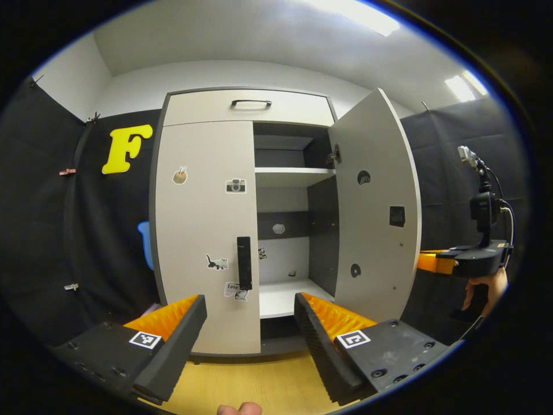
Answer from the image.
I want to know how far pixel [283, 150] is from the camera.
It's roughly 77.8 centimeters from the lens.

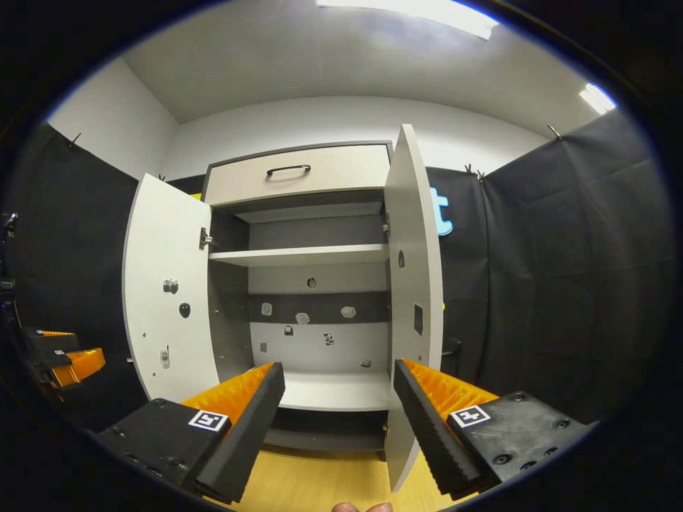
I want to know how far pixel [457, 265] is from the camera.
It's roughly 89.5 centimeters from the lens.

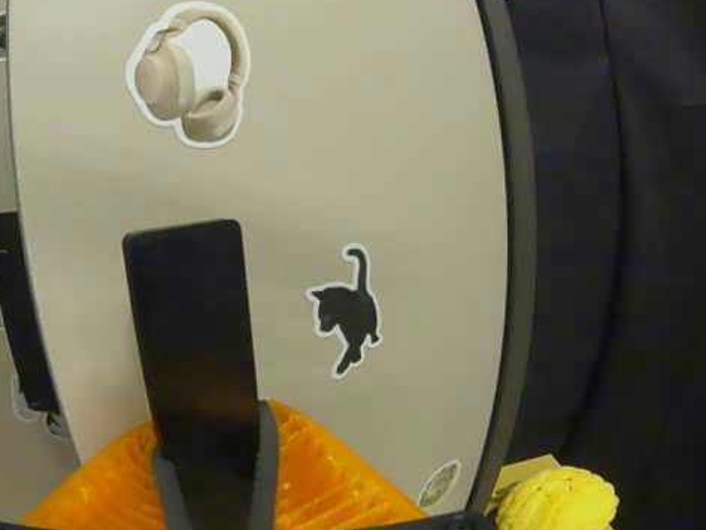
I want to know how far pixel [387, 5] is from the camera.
It's roughly 15.0 centimeters from the lens.

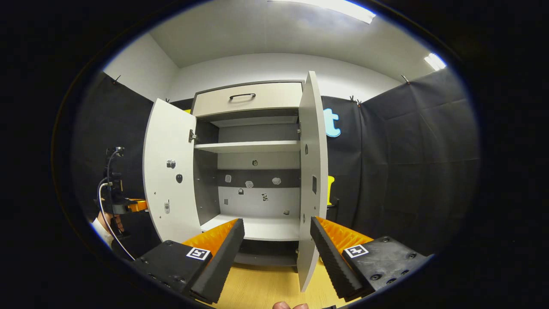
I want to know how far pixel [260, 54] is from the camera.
It's roughly 128.8 centimeters from the lens.

